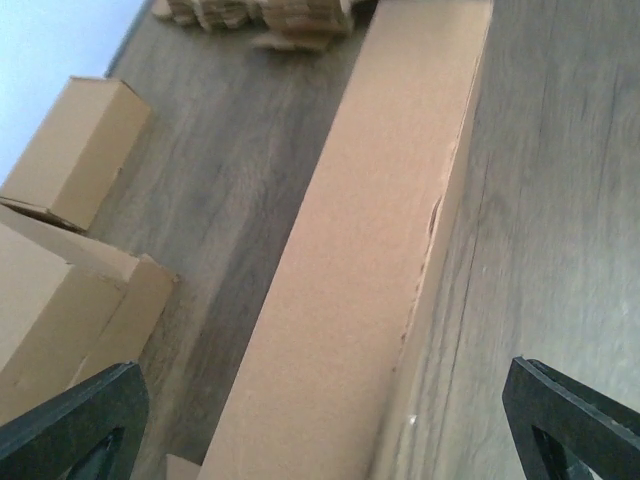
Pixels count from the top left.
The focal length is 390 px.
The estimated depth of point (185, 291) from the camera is 39.2 cm.
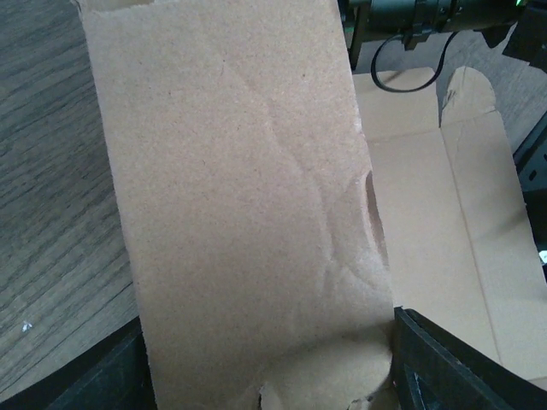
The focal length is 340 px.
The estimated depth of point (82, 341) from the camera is 21.9 cm.
